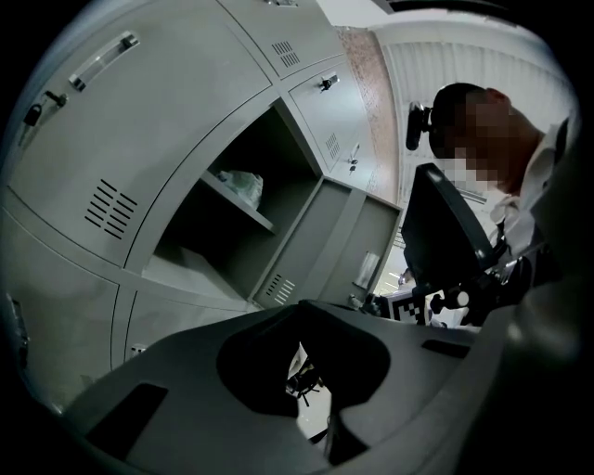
Now determine: the bag at (244, 189) or the point at (256, 248), which is farther from the camera?

When the bag at (244, 189) and the point at (256, 248) are compared by camera distance, the farther is the point at (256, 248).

Find out if the point at (238, 313) is farther than 16 centimeters from the camera
Write 1 for yes and 0 for no.

1

Guess how far the point at (403, 159) is from the lens.

The image puts the point at (403, 159) at a depth of 311.8 centimeters.

Tell me the distance from the camera to the point at (194, 121).

The point at (194, 121) appears at a camera distance of 14.3 centimeters.

Tell me whether the point at (240, 307) is closer to the camera than the point at (211, 124). Write 1 for yes and 0 for no.

0

